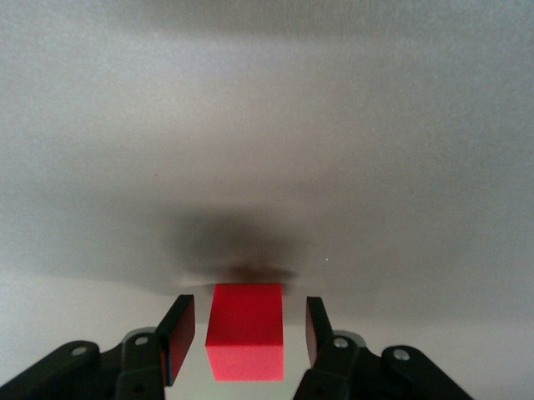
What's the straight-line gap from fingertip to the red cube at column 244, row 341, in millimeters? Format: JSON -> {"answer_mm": 22}
